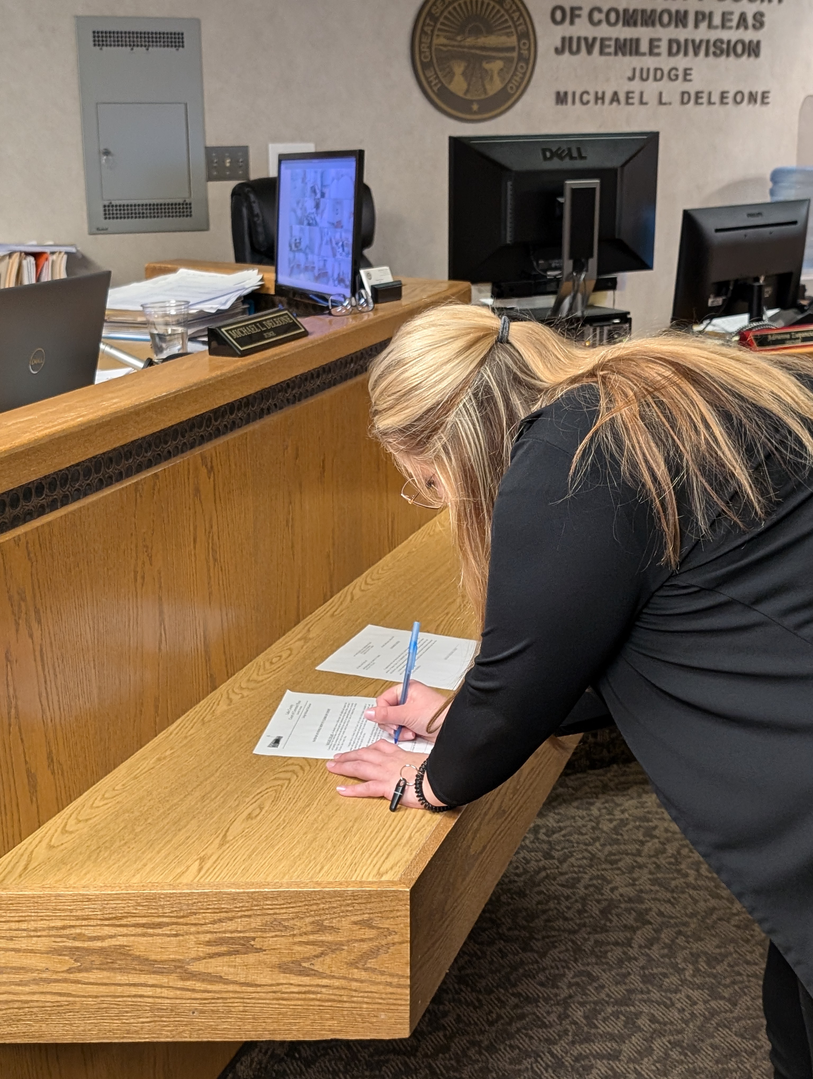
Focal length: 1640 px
In terms of distance to the camera, between the black monitor stand @ (577,276) and the blue pen @ (408,670) the larger belongs to the black monitor stand.
In reality, between the black monitor stand @ (577,276) and the blue pen @ (408,670), the bigger object is the black monitor stand.
